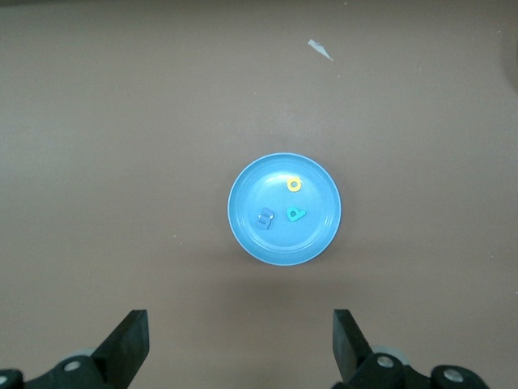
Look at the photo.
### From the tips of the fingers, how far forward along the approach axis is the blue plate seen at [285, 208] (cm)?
40.1

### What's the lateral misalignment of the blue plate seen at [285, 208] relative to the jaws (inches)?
right: 2.1

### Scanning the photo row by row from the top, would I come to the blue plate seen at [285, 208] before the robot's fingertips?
yes

